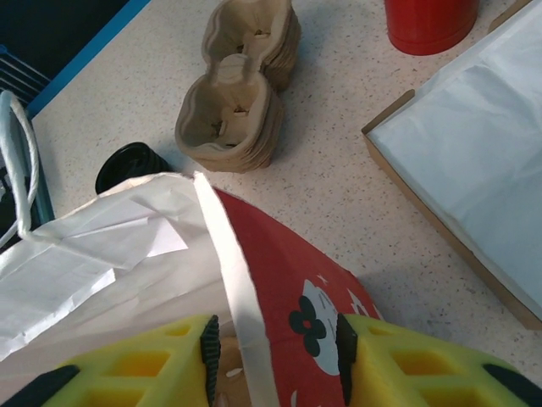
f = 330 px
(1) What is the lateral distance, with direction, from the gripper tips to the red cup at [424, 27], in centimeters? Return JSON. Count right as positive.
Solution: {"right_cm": 15.1}
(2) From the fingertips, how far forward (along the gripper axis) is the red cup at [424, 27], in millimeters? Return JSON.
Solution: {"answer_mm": 309}
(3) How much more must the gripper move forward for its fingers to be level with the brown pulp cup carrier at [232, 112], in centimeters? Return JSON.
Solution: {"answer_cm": 33.7}
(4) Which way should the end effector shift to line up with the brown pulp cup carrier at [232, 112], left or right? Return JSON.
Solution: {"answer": "left"}
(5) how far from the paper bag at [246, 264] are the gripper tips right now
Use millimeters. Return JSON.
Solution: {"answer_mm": 20}
